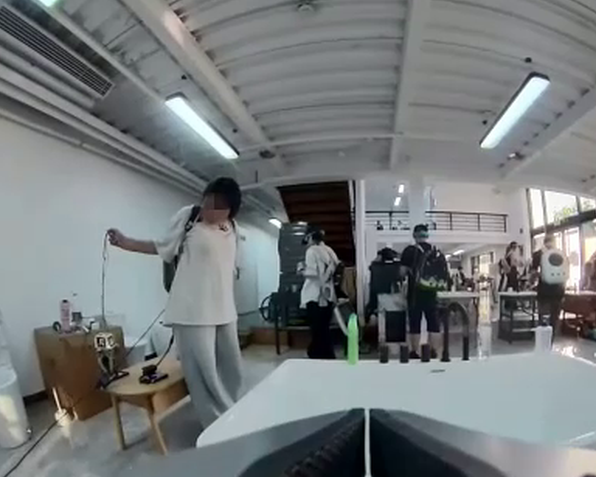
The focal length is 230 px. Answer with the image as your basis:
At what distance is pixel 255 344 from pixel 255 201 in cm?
255.3

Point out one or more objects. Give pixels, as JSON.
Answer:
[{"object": "tub", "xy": [464, 395]}]

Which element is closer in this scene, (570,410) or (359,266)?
(570,410)

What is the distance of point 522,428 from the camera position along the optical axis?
273 mm

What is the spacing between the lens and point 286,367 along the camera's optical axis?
0.979m

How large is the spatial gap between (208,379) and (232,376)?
20.5 centimetres

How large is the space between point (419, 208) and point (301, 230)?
5.982 ft

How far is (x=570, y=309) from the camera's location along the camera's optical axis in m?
2.005

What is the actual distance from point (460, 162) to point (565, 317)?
10.860 feet

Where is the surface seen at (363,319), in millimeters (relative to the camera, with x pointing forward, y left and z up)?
(3183, -933, -1172)

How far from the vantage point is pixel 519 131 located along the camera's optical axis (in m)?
2.022

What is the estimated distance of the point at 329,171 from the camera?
3.551 meters

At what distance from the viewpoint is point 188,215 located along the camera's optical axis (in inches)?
51.96

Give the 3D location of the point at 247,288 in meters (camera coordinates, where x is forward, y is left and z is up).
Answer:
(5.239, 1.136, -1.058)

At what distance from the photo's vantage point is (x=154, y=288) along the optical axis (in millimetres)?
3044

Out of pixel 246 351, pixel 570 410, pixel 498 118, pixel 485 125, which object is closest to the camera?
pixel 570 410

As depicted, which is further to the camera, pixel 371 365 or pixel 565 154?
pixel 565 154

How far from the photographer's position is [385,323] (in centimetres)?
253.7
